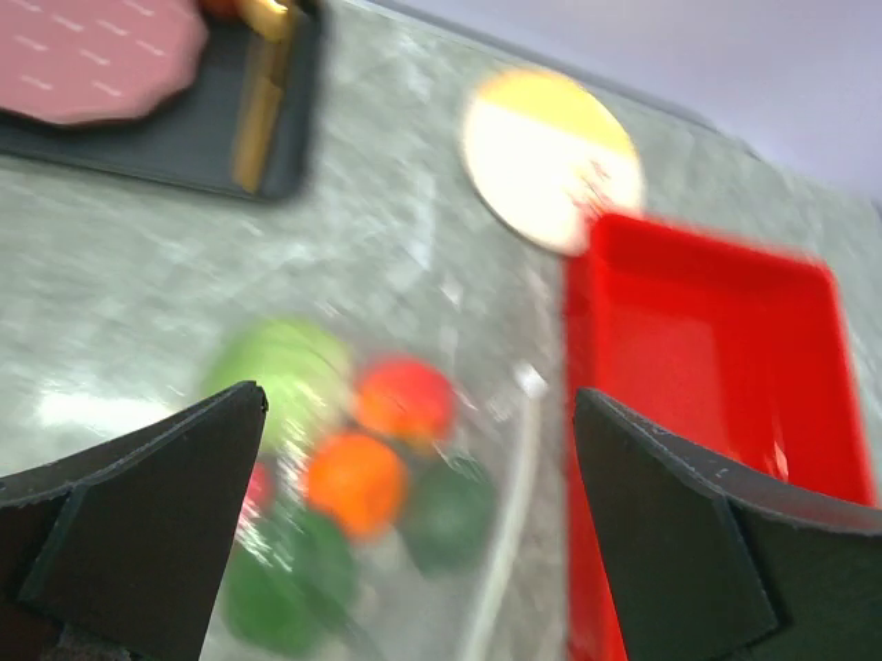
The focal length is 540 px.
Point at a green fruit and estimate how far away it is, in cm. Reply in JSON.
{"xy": [445, 522], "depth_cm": 36.7}
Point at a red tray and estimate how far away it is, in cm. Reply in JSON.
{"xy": [714, 336], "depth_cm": 56.8}
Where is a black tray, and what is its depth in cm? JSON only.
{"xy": [182, 145], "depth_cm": 43.6}
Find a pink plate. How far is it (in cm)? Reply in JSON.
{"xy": [80, 61], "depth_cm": 42.0}
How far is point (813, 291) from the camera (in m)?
0.541
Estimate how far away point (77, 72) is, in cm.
41.6
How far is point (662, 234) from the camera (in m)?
0.482
